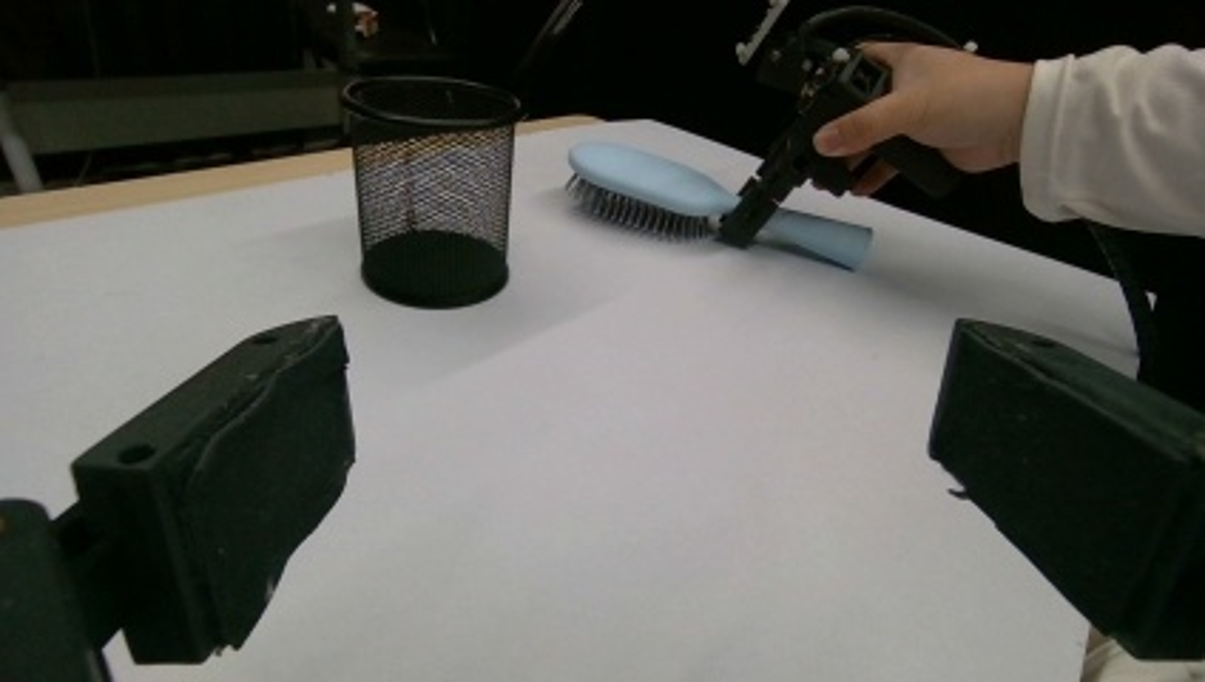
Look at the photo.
Provide the 3D position vector of the hairbrush in the camera's frame, axes x right, y down, z forward, in inches. -> [0.8, -4.3, 17.2]
Express the location of the cup relative to the camera as a 3D vector in inches, with the axes being x right, y down, z forward. -> [-3.0, -3.7, 10.6]
